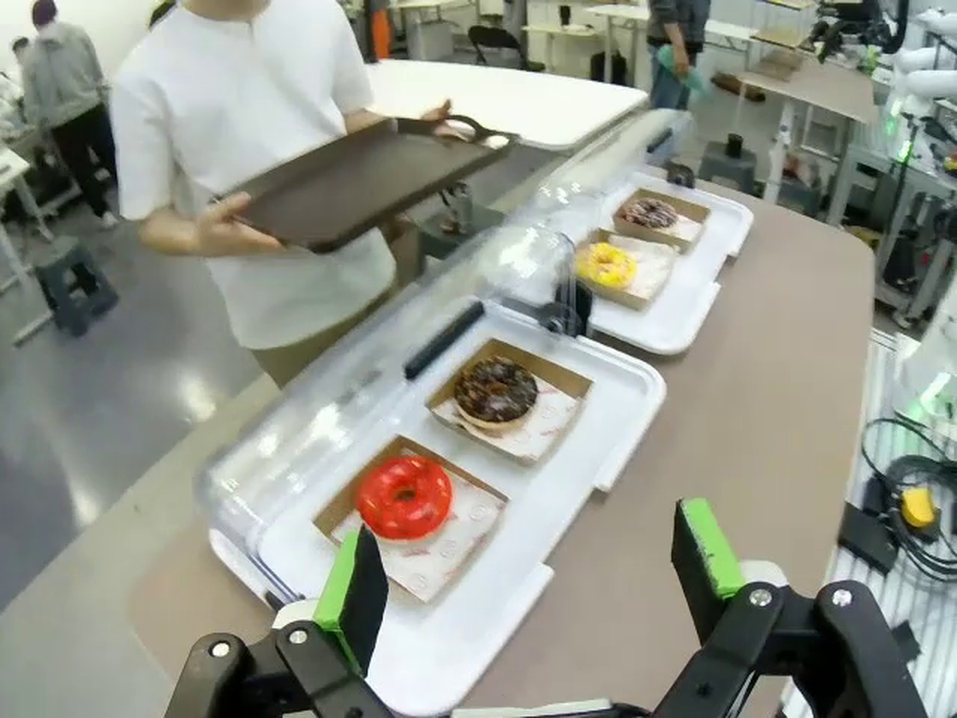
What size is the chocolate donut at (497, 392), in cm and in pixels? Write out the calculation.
Physical size ~ 8.4 cm
Edges: (461, 377), (529, 411)
Apparent size = sqrt((529 - 461)**2 + (411 - 377)**2) = 76 px
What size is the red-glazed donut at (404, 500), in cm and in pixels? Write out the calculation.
Physical size ~ 9.0 cm
Edges: (356, 498), (450, 498)
Apparent size = 450 - 356 = 94 px
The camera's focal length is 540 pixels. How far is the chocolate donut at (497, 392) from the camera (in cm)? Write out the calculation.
Distance from the camera = focal length * physical size / apparent size = 540 * 8.4 / 76 = 59.7 cm
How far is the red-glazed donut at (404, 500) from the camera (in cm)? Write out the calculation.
Distance from the camera = focal length * physical size / apparent size = 540 * 9.0 / 94 = 51.7 cm
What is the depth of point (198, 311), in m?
2.260
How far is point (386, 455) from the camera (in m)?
0.544
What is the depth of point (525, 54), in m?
3.994
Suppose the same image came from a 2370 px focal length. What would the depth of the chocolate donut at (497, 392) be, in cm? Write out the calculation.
Distance from the camera = focal length * physical size / apparent size = 2370 * 8.4 / 76 = 261.9 cm
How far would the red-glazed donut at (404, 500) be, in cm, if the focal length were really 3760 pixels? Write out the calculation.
Distance from the camera = focal length * physical size / apparent size = 3760 * 9.0 / 94 = 360.0 cm
